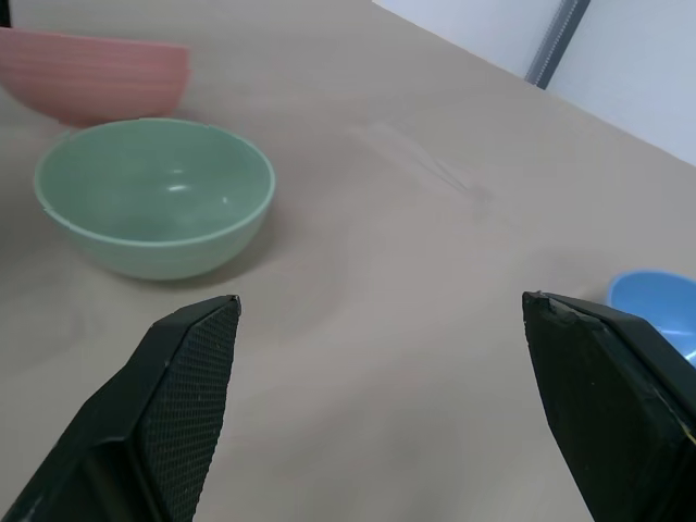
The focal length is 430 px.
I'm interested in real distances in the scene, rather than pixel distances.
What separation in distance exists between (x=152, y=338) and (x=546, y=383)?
77mm

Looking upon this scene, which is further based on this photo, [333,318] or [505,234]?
[505,234]

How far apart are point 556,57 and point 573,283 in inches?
27.16

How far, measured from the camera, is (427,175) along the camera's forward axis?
1.406ft

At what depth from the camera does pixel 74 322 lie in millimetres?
238

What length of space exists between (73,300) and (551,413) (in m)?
0.256

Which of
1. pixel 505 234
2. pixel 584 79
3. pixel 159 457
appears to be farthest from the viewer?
pixel 584 79

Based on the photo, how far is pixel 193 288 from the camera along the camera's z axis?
0.877 ft

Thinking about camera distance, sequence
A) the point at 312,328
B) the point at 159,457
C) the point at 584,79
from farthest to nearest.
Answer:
the point at 584,79, the point at 312,328, the point at 159,457

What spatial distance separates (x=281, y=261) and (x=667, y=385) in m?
0.252

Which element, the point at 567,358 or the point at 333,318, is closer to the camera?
the point at 567,358

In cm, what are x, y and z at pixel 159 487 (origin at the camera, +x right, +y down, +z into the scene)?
(-2.6, 3.3, 6.1)

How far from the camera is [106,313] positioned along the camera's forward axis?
245 mm

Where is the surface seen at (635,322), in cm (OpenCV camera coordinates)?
(5.1, 1.1, 7.3)

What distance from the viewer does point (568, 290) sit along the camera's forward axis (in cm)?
34.2

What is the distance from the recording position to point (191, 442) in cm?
7.1

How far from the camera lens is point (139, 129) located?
0.286 m

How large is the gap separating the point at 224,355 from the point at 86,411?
0.109ft

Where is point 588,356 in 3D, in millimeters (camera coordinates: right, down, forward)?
(42, 16, 72)

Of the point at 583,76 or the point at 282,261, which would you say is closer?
the point at 282,261

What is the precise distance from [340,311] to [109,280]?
14.5 centimetres

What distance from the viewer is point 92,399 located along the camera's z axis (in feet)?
0.203

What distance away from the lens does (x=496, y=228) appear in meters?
0.388
